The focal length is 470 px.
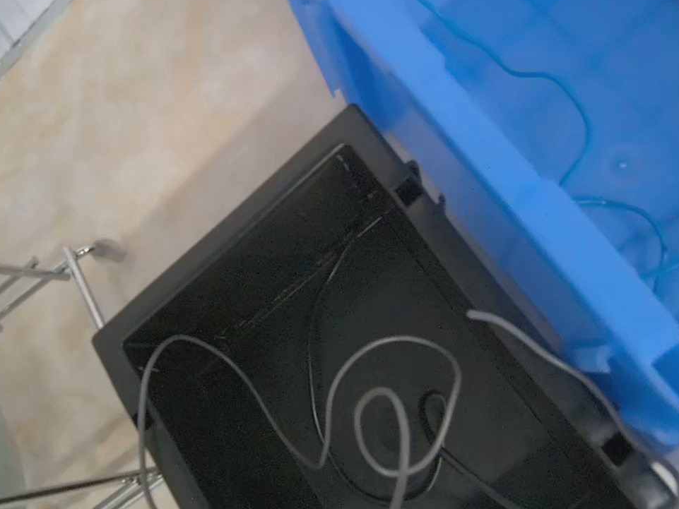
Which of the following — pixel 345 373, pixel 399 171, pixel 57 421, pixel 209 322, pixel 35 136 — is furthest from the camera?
pixel 35 136

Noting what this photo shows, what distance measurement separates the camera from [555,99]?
0.214 m

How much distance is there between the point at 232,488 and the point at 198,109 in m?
0.181

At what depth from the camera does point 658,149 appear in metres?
0.202

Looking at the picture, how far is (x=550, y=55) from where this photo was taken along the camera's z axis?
0.714 feet

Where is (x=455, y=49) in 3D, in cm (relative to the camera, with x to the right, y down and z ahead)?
(5.5, -8.9, 22.7)

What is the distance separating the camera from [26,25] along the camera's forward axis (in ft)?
0.941

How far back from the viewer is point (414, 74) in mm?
116

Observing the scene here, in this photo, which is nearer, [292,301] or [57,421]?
[292,301]

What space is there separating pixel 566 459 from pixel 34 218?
292 millimetres

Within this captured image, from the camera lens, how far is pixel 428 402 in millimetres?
204

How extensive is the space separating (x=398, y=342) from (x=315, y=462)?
0.063m

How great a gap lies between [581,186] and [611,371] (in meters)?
0.114

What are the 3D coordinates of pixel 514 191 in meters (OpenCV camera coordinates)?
(0.039, -0.013, 0.106)

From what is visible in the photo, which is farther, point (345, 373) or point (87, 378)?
point (87, 378)

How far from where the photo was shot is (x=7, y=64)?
28.9 centimetres

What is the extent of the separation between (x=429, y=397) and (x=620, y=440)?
0.284 feet

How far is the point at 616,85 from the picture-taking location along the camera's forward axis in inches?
8.26

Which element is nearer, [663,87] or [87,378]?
[663,87]

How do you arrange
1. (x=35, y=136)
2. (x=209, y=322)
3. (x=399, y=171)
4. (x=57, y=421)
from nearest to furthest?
(x=399, y=171)
(x=209, y=322)
(x=57, y=421)
(x=35, y=136)

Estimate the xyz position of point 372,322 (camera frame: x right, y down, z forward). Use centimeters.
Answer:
(1.5, 3.0, 21.4)

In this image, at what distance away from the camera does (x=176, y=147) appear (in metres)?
0.257

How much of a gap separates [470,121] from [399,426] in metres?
0.136
